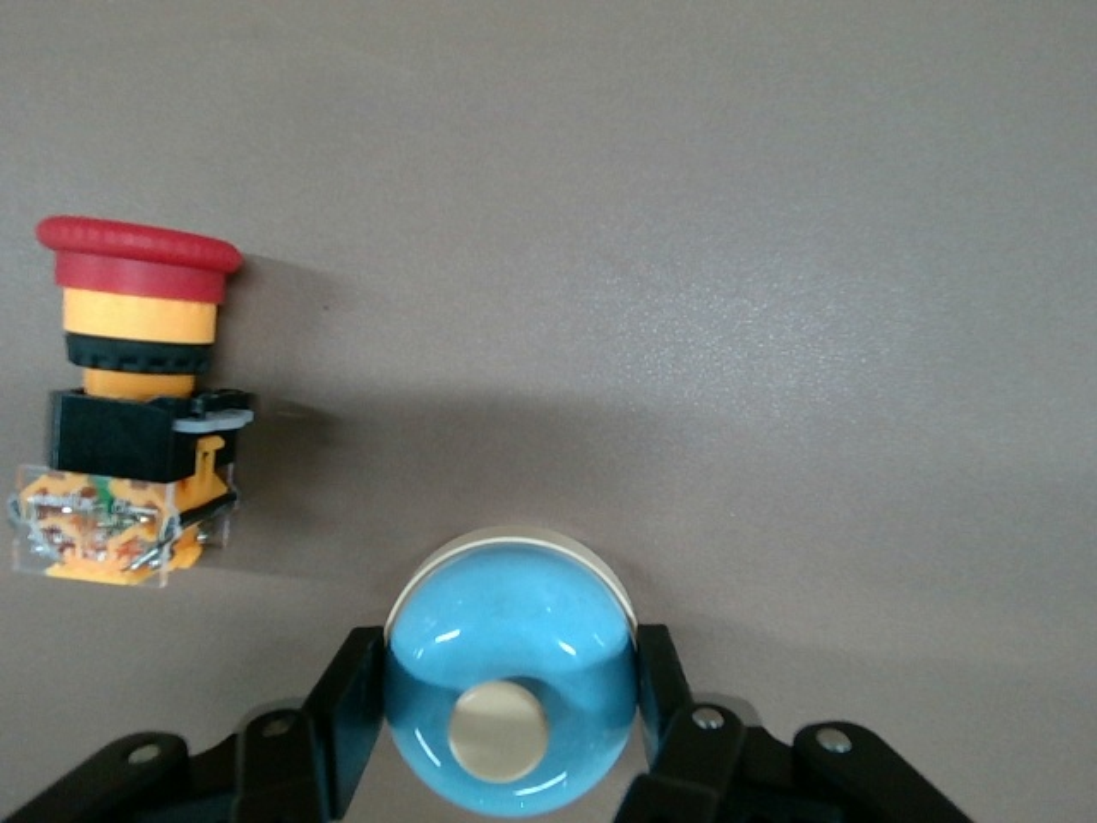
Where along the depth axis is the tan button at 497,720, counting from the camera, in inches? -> I'd estimate 5.0 in.
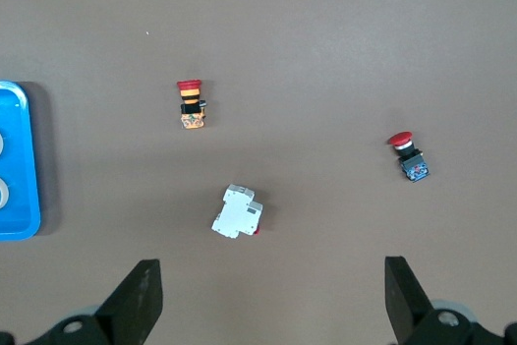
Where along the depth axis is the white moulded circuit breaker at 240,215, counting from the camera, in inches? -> I'd estimate 24.4 in.
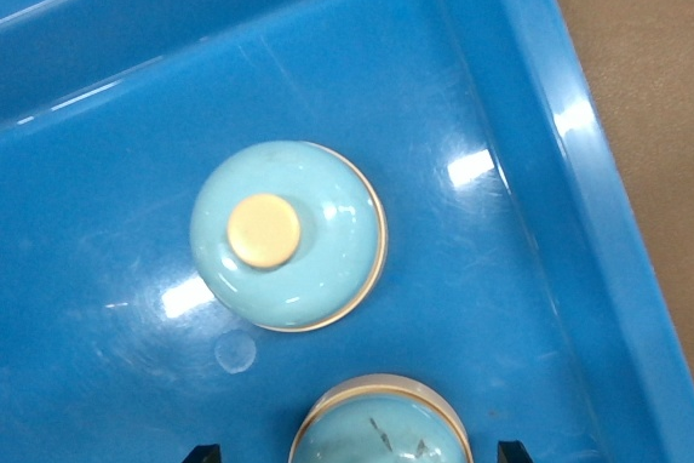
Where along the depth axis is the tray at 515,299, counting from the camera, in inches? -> I'd estimate 6.6 in.
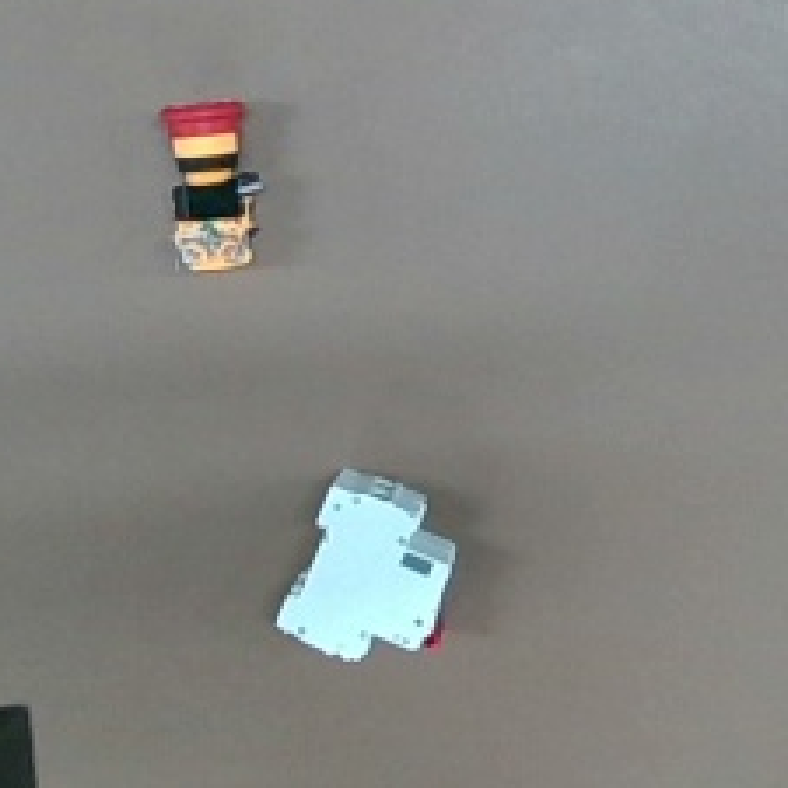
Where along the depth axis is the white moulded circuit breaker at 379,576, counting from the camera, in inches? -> I'd estimate 24.6 in.
